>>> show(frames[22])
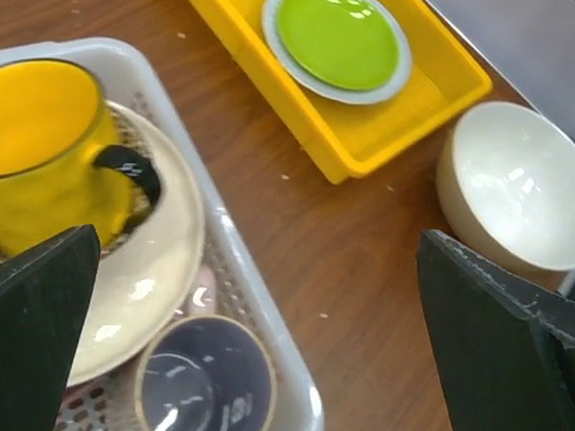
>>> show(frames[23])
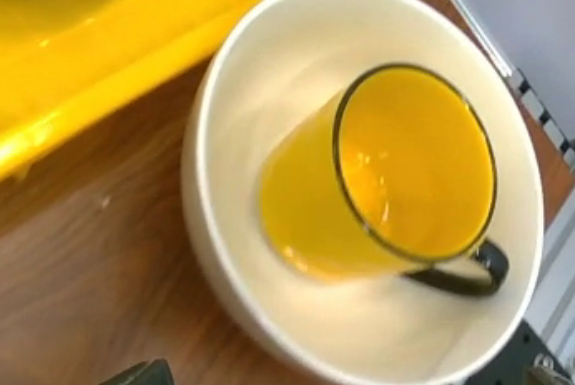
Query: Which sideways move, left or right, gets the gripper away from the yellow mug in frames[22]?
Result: Right.
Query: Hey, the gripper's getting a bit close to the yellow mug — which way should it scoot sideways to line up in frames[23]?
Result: Right.
